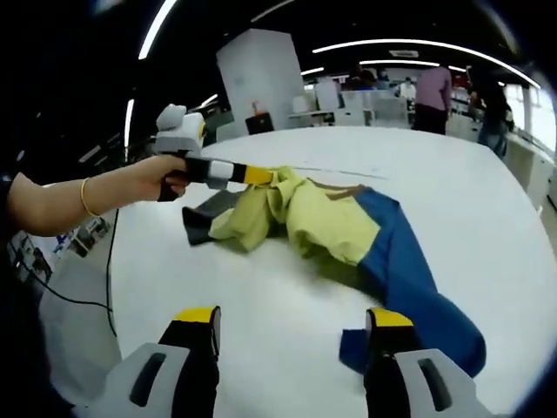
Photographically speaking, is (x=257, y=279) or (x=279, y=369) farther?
(x=257, y=279)

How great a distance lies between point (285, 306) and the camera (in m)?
0.178

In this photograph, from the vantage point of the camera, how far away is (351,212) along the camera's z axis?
0.811 feet

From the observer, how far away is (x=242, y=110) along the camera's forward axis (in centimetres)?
257.9

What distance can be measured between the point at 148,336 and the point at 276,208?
0.268m

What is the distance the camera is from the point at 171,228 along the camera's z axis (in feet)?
1.283

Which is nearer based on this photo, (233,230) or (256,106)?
(233,230)

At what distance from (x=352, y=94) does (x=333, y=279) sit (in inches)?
92.86

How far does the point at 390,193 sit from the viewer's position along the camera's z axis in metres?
0.299

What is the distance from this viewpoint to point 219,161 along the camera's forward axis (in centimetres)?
22.3

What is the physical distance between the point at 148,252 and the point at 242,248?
26.2cm

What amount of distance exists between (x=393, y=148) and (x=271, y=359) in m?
0.605

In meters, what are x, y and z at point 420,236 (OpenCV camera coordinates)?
(0.181, 0.018, 0.206)

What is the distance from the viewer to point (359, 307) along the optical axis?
15.6 cm

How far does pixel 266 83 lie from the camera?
2170mm

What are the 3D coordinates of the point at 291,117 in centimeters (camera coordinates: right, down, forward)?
(5.5, -168.6, 261.3)

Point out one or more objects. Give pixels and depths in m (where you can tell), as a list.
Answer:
- bracelet [83,196]
- yellow cloth [326,221]: 0.213 m
